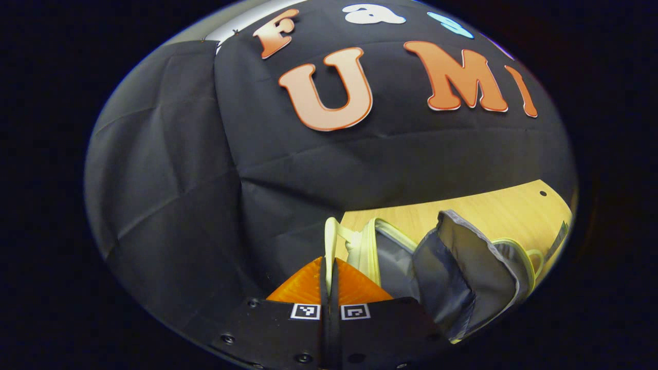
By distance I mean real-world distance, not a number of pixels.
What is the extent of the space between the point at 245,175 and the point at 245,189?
7.0cm

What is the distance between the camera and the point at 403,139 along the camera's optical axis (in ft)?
1.467

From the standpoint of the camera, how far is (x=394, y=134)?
0.446 metres

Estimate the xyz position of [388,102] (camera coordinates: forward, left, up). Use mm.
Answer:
(395, -173, 281)

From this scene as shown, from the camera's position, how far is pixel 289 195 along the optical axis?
2.077 feet

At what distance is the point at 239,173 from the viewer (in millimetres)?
627

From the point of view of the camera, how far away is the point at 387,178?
0.527 metres

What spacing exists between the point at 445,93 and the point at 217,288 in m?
1.071

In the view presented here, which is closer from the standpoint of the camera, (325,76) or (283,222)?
(325,76)

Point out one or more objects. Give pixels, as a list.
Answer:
- small suitcase [411, 257]
- wooden table [489, 211]
- pale yellow handle [329, 230]

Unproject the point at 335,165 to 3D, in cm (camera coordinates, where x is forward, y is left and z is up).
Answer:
(53.8, -2.4, 8.3)

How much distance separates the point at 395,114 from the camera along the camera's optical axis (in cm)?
41.1

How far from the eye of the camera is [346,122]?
442 millimetres

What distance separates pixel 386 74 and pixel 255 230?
812 mm

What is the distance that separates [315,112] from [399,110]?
9.77 inches

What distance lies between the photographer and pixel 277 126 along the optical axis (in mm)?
504

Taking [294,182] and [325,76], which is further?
[294,182]
